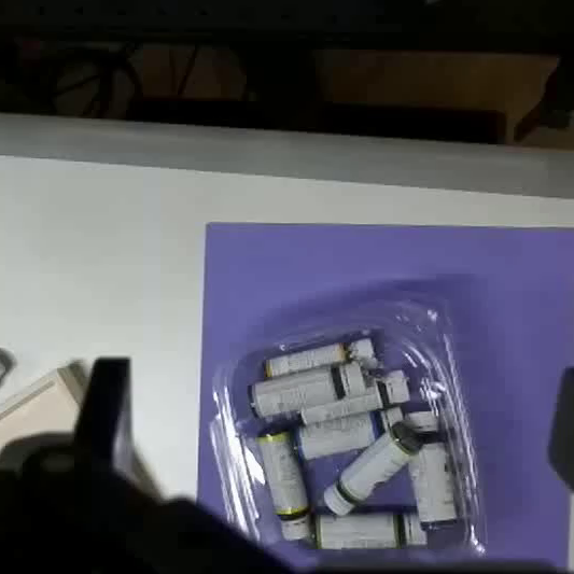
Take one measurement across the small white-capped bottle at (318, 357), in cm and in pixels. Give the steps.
True span: about 7.6 cm
Edges: (264, 363), (374, 352)
Span in pixels = sqrt((374 - 264)^2 + (363 - 352)^2) = 111 px
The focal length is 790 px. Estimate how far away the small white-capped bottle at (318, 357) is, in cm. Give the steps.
Distance = focal length * true span / span in pixels = 790 * 7.6 / 111 = 54.1 cm
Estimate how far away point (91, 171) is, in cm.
60.5
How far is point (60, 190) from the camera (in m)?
0.610
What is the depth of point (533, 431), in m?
0.543
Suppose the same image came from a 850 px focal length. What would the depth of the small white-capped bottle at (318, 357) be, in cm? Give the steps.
Distance = focal length * true span / span in pixels = 850 * 7.6 / 111 = 58.2 cm
